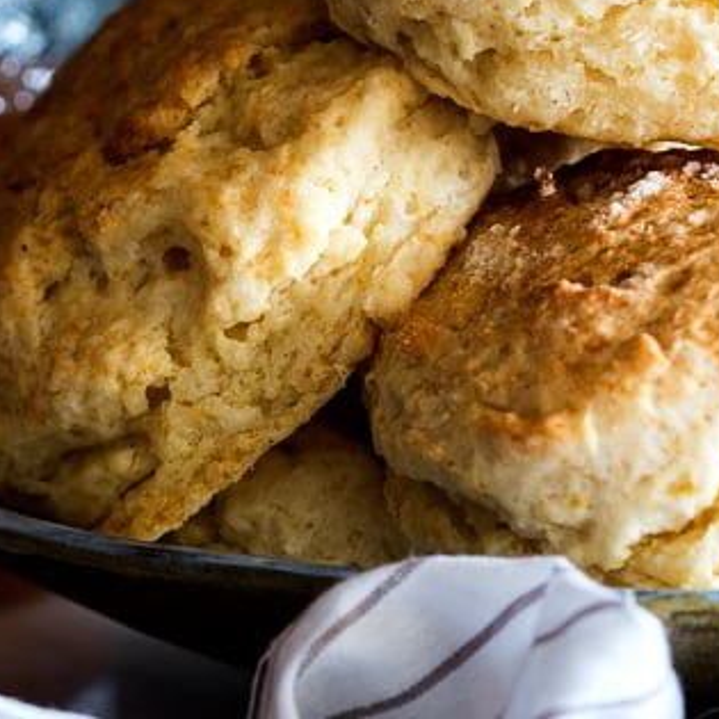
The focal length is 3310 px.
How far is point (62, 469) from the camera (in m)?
0.335
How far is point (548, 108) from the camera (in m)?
0.315
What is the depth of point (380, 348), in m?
0.319
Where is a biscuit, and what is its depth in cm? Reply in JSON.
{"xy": [699, 370], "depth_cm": 29.6}
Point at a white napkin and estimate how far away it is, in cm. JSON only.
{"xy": [471, 649], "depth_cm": 29.8}
